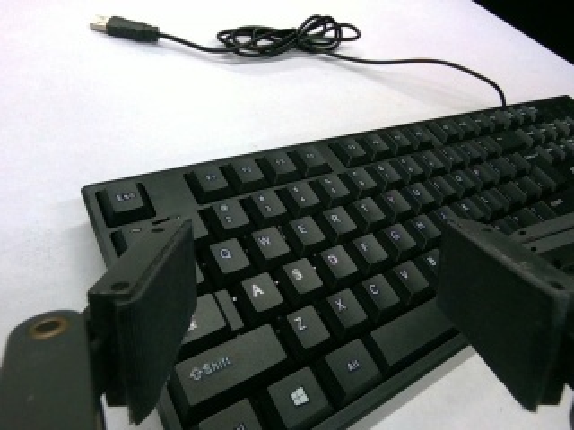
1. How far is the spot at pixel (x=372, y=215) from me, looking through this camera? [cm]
It's roughly 19.0 cm from the lens.
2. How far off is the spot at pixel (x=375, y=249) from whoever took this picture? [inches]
Roughly 7.0 in from the viewpoint.
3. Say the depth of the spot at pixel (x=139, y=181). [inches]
Somewhere near 6.7 in.
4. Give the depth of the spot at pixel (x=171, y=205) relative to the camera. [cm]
Somewhere near 16.7 cm.
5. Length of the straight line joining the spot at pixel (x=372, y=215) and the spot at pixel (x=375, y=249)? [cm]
2.0 cm or so.
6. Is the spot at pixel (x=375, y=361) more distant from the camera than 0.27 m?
No.
